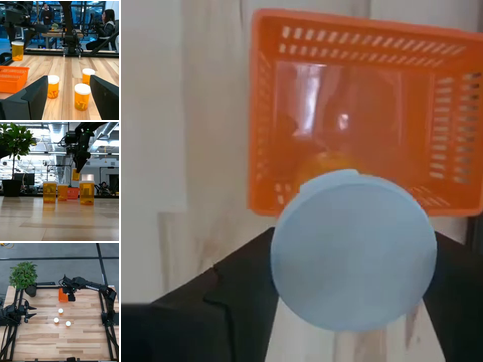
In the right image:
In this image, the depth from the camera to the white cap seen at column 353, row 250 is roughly 10 centimetres.
